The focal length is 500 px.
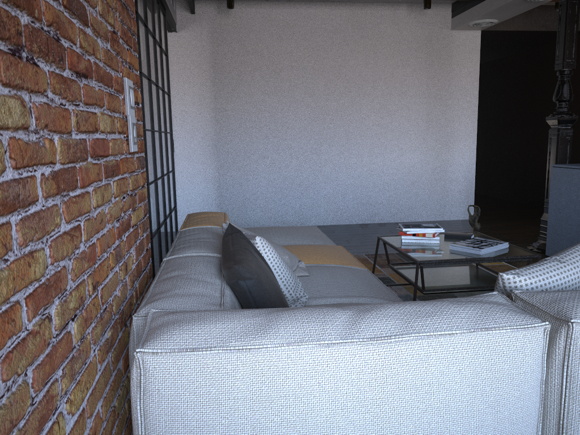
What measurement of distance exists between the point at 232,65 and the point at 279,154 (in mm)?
1202

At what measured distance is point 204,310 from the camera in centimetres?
132

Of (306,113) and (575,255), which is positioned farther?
(306,113)

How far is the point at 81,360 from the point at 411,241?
8.48ft

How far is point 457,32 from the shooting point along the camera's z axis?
6.31 m

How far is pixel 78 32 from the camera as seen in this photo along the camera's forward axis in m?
1.22

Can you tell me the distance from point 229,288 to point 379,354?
67 centimetres

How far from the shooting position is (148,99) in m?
3.67

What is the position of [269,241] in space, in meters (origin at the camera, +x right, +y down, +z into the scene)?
(-0.11, 0.10, 2.56)

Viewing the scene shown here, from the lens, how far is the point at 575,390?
128cm

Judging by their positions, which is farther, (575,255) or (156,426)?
(575,255)

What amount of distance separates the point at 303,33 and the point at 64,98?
213 inches

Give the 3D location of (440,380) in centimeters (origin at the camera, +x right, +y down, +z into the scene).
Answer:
(36, 38, 121)

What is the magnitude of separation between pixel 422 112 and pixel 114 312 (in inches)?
223

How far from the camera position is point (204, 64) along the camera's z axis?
5.99 meters

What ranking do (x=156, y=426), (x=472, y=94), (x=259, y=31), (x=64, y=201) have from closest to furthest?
(x=64, y=201) → (x=156, y=426) → (x=259, y=31) → (x=472, y=94)

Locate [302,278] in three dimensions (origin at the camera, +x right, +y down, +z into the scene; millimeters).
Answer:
(63, 288, 2483)

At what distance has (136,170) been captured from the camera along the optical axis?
1931 millimetres

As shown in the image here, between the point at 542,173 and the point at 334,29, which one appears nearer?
the point at 334,29

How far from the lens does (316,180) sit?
6.38m

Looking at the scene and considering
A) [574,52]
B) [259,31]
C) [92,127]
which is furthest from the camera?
[259,31]

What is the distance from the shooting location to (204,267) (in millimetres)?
1865

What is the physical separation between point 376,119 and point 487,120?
3829 mm
